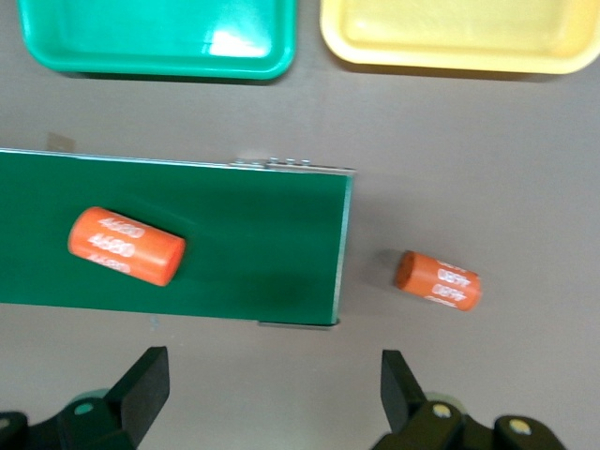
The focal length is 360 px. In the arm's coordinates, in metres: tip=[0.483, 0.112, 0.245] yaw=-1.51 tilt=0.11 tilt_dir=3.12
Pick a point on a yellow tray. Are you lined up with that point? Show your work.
Yellow tray: at (540, 37)
Going straight down, the gripper lands at: (290, 245)
Error right in the image ≈ 0.249 m
Error up in the image ≈ 0.194 m
Image right, in the arm's axes = (cos(yaw), sin(yaw)) = (cos(-1.51), sin(-1.51)) = (0.061, -0.998)
Image up, in the arm's axes = (-sin(yaw), cos(yaw)) = (0.998, 0.061)
Move = error right × image right + error up × image up = 0.249 × (0.061, -0.998) + 0.194 × (0.998, 0.061) = (0.209, -0.237) m
Goal = tip + move = (0.483, 0.112) + (0.209, -0.237) = (0.692, -0.125) m
Distance to move = √(0.209² + (-0.237)²) = 0.316 m
Lined up (within 0.02 m)? 0.316 ≥ 0.02, so no
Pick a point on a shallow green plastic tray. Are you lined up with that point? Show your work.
Shallow green plastic tray: at (186, 37)
Going straight down, the gripper lands at: (290, 245)
Error right in the image ≈ -0.101 m
Error up in the image ≈ 0.199 m
Image right, in the arm's axes = (cos(yaw), sin(yaw)) = (cos(-1.51), sin(-1.51)) = (0.061, -0.998)
Image up, in the arm's axes = (-sin(yaw), cos(yaw)) = (0.998, 0.061)
Move = error right × image right + error up × image up = -0.101 × (0.061, -0.998) + 0.199 × (0.998, 0.061) = (0.192, 0.113) m
Goal = tip + move = (0.483, 0.112) + (0.192, 0.113) = (0.675, 0.225) m
Distance to move = √(0.192² + 0.113²) = 0.223 m
Lined up (within 0.02 m)? 0.223 ≥ 0.02, so no
